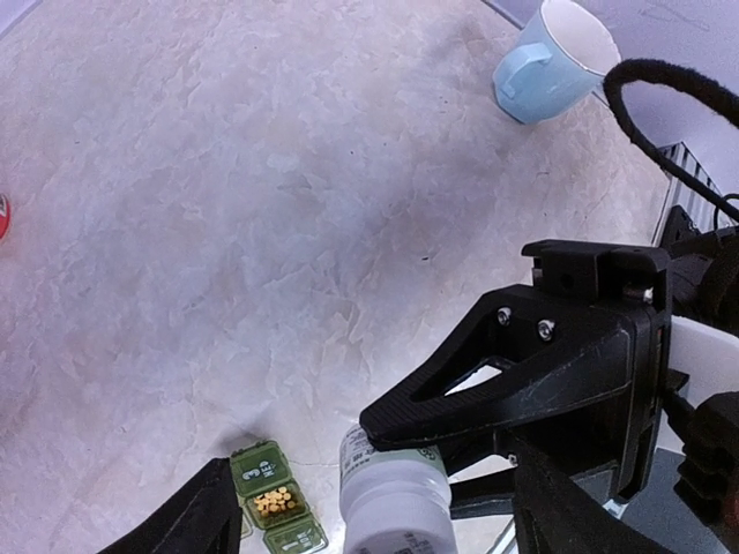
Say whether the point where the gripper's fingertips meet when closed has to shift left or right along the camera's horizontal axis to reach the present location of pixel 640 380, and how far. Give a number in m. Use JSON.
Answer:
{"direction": "right", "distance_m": 0.078}

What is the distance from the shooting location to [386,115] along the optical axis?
12.96 inches

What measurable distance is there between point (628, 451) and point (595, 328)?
1.93 inches

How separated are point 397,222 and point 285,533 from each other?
9.62 inches

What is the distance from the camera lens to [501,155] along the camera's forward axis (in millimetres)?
348

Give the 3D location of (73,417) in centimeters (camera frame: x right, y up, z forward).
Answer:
(-22.3, -10.4, 23.7)

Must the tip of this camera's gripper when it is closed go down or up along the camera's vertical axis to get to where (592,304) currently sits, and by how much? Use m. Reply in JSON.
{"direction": "up", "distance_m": 0.043}

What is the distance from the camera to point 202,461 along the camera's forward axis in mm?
255

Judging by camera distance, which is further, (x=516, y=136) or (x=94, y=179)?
(x=516, y=136)

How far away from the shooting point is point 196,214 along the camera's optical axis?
0.28m

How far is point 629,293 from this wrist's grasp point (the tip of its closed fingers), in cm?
9.3

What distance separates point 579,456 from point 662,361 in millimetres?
41

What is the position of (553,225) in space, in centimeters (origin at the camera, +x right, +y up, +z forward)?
(16.9, 4.8, 34.9)

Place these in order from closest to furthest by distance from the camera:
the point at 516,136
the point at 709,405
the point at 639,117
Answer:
the point at 709,405
the point at 516,136
the point at 639,117

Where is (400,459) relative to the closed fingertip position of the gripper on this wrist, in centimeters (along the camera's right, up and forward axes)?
(0.6, 0.4, 0.2)

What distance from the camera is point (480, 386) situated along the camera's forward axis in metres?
0.10

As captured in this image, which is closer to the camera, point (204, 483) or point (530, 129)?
point (204, 483)

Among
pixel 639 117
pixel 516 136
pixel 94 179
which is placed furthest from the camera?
pixel 639 117

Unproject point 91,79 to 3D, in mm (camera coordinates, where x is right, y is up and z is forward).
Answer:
(-251, 179, 277)

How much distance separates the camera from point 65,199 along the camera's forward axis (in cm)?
26.0

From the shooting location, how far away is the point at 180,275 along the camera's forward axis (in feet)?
0.90

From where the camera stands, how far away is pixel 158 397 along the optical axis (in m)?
0.26

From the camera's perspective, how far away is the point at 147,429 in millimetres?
249

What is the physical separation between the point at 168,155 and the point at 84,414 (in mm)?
210

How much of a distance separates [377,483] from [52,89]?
1.344ft

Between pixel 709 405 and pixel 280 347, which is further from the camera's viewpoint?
pixel 280 347

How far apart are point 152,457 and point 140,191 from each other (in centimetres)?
20.0
